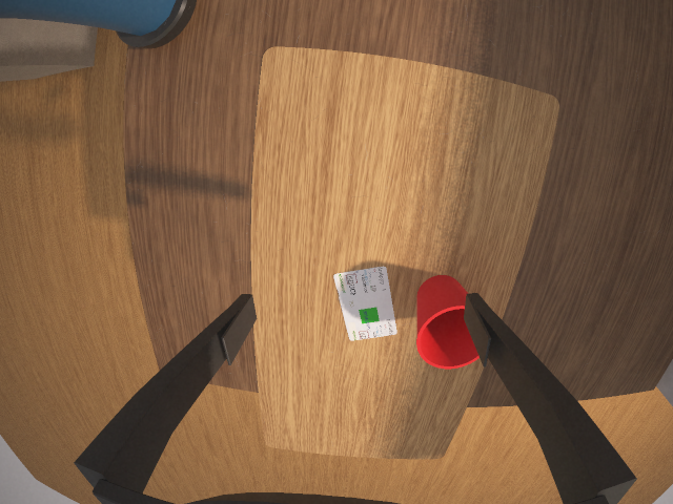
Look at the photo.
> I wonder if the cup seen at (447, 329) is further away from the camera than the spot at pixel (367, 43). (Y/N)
Y
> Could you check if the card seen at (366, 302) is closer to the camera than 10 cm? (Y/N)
N
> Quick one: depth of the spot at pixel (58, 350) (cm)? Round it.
172 cm.
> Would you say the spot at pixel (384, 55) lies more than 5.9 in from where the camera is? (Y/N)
Y
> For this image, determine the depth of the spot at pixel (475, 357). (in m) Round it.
0.29 m from the camera.
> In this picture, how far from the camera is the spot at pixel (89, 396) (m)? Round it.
It's about 1.86 m away.
